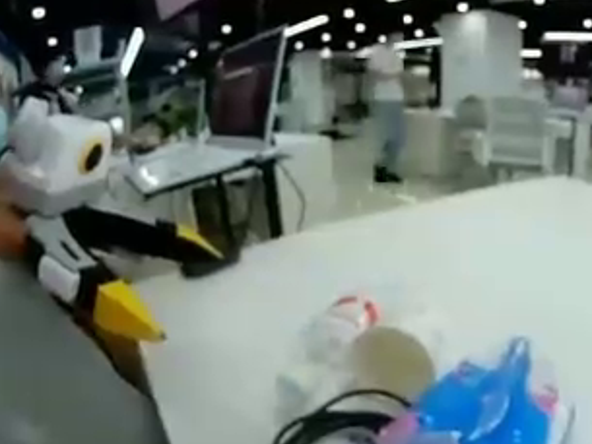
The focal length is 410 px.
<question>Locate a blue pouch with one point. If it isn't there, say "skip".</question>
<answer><486, 417></answer>
